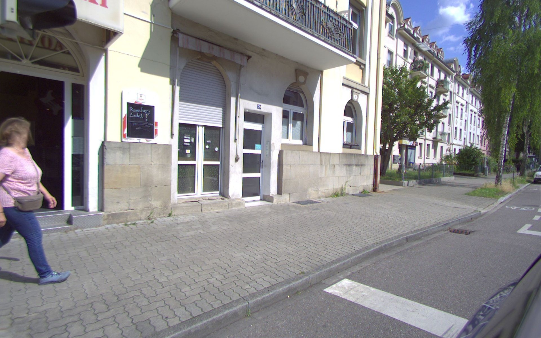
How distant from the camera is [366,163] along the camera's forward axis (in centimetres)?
1153

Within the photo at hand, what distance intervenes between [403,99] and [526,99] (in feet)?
21.4

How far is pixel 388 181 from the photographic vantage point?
15.3 metres

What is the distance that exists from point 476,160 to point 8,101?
3879 centimetres

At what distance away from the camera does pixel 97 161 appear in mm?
5016

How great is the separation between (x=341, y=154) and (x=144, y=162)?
695 cm

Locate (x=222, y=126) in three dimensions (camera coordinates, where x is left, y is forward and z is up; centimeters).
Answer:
(113, 707, 96)

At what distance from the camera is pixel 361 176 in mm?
11242

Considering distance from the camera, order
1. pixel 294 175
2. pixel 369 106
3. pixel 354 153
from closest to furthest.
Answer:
pixel 294 175 → pixel 354 153 → pixel 369 106

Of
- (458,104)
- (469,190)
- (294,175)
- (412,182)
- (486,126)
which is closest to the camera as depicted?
(294,175)

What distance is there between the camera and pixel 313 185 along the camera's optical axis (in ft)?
29.9

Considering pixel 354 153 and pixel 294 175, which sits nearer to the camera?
pixel 294 175

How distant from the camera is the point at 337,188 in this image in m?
10.1

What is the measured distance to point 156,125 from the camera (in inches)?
220

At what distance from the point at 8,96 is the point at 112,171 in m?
11.1

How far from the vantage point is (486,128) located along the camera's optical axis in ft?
54.2

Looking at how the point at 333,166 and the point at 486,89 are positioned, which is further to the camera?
the point at 486,89

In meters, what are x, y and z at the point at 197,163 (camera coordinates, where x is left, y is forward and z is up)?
(1.66, 6.70, 0.05)

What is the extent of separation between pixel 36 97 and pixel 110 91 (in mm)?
8971

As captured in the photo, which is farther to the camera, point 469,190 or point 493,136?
point 493,136

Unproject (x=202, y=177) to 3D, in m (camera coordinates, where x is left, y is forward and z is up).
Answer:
(1.57, 6.80, -0.28)

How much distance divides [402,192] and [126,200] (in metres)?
10.5

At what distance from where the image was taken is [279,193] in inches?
322
